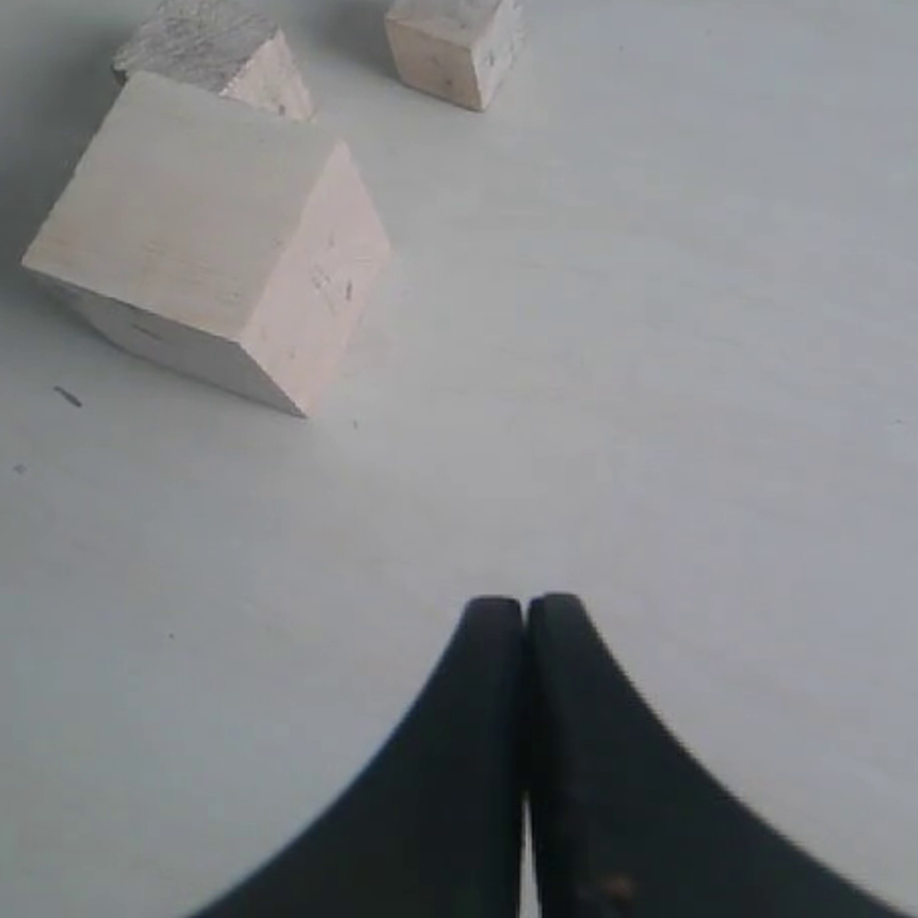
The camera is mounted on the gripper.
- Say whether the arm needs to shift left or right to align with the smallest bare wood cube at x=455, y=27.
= left
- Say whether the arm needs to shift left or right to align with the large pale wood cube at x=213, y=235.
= left
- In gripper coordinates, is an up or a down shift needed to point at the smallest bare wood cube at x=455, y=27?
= up
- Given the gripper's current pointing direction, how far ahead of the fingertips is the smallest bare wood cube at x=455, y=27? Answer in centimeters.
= 31.2
